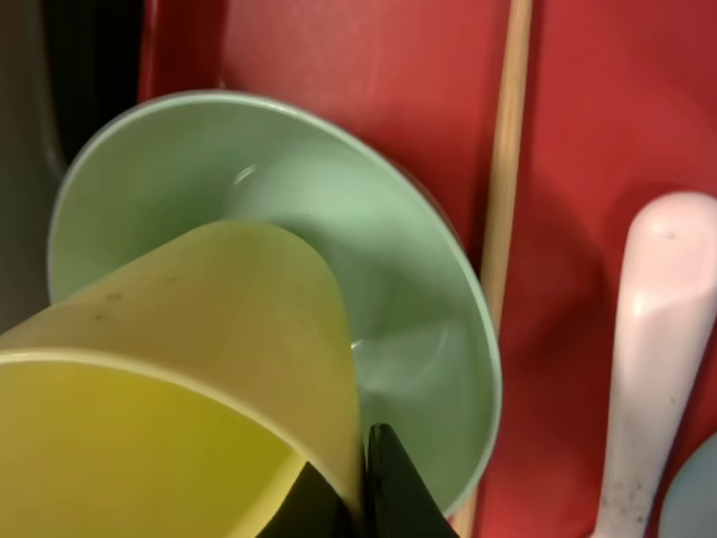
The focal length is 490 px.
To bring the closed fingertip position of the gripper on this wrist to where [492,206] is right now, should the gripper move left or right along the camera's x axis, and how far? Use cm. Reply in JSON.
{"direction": "right", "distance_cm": 3.5}

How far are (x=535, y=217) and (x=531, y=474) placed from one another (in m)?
0.083

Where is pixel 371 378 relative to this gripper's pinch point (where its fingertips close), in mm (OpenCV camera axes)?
(4, -1, 55)

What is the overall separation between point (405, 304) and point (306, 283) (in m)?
0.035

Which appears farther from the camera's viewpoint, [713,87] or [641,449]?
[641,449]

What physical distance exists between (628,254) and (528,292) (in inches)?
1.07

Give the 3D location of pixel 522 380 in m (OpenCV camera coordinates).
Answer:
(0.048, 0.033, 0.143)

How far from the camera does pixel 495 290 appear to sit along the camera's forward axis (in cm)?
13.2

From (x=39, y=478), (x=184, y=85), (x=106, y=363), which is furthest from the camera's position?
(x=184, y=85)

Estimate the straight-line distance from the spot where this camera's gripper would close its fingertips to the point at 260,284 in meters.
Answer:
0.037

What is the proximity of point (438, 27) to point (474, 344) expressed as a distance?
0.257 ft

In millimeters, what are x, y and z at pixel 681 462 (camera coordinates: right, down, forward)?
(90, 54, 134)

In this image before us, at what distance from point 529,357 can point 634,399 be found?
28 mm

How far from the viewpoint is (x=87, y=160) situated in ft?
0.351

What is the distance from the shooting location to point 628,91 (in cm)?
10.9

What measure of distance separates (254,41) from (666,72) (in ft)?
0.338

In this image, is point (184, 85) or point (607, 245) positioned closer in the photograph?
point (607, 245)

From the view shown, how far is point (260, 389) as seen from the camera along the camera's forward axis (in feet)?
0.222

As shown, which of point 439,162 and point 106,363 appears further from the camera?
point 439,162

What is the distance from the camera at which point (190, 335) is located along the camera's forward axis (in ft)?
0.234

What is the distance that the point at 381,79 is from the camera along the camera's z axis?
4.97 inches

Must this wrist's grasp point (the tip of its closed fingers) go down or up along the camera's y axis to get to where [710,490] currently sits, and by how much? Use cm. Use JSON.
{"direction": "down", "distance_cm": 2.2}

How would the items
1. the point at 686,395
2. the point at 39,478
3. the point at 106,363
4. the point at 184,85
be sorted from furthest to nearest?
the point at 184,85, the point at 686,395, the point at 39,478, the point at 106,363

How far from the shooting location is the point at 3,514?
0.094 m

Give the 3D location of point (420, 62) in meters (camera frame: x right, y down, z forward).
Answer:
(0.016, -0.052, 0.122)

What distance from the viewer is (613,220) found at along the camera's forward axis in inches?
4.70

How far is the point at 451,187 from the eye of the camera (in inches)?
5.11
